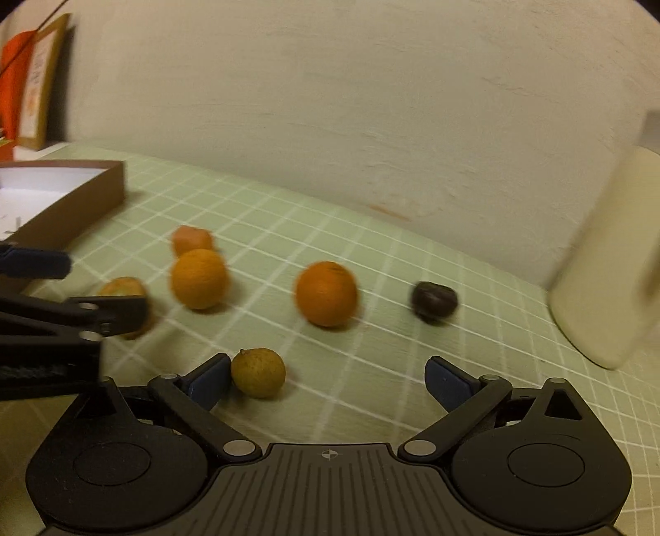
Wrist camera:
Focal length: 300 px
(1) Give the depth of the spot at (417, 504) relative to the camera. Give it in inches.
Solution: 1.6 inches
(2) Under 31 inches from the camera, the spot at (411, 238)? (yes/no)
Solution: Yes
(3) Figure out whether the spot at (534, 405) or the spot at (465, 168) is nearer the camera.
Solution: The spot at (534, 405)
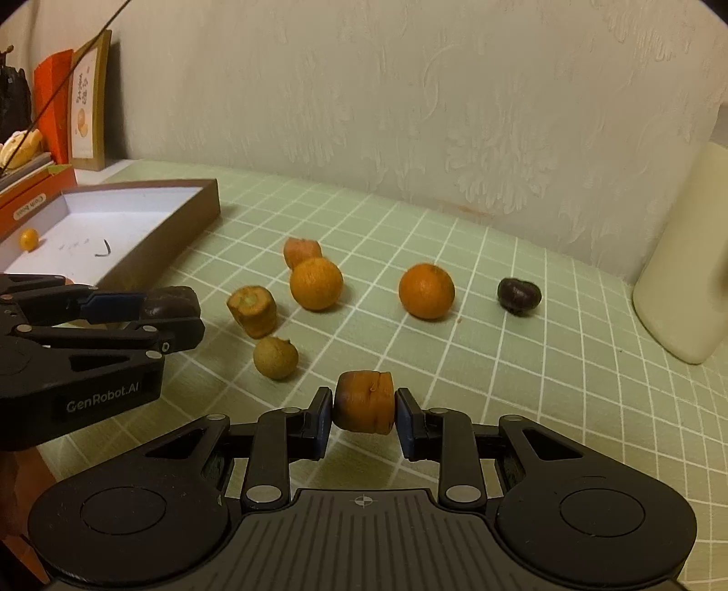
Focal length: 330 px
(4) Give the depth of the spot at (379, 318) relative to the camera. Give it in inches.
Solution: 10.2 inches
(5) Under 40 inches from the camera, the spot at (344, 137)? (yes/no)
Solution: Yes
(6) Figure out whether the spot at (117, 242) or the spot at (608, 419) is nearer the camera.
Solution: The spot at (608, 419)
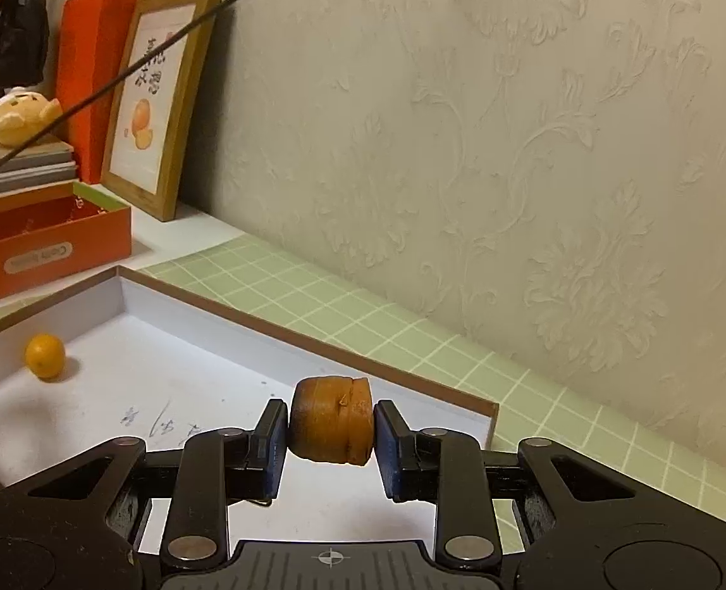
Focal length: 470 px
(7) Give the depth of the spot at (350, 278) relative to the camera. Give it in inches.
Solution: 21.7 inches
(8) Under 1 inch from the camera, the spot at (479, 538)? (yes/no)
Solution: No
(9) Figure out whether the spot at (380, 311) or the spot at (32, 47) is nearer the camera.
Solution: The spot at (380, 311)
